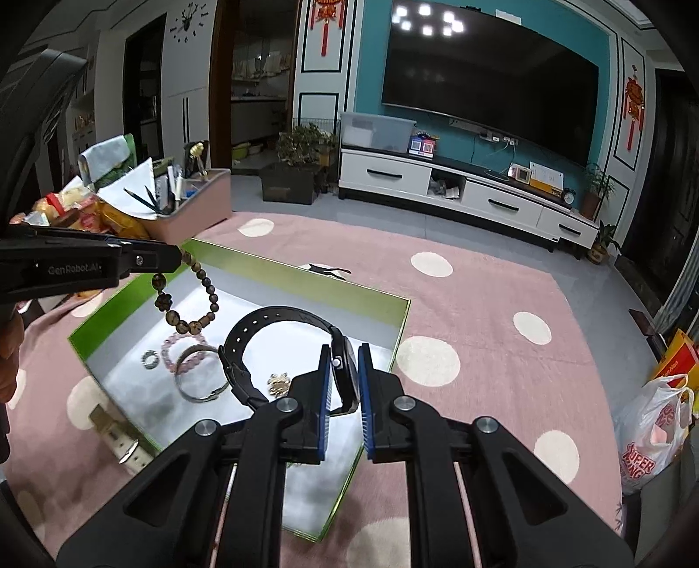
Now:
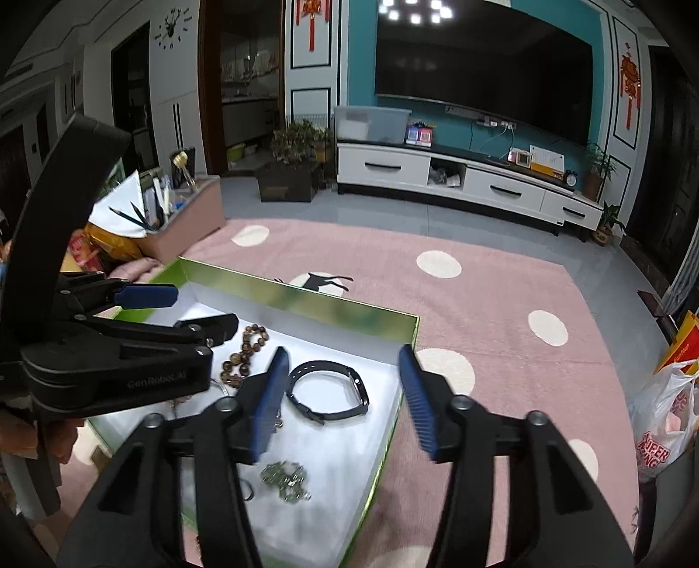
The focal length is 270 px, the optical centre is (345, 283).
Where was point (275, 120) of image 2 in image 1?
[282, 122]
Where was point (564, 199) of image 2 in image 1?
[561, 216]
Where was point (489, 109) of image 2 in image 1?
[492, 125]
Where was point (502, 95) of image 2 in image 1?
[506, 111]
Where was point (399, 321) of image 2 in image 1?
[391, 306]
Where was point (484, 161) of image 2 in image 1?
[483, 175]
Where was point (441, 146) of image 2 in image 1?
[442, 158]
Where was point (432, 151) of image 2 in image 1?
[434, 162]
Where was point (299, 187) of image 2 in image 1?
[301, 189]
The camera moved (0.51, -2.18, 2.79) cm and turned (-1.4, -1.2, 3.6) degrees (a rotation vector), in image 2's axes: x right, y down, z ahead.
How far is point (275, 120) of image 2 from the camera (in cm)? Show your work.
In image 1: (282, 122)
Lens distortion: too large to triangulate
Estimated depth ≈ 327.0 cm
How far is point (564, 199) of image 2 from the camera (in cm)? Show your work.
In image 1: (561, 216)
Lens distortion: too large to triangulate
Estimated depth ≈ 133.6 cm
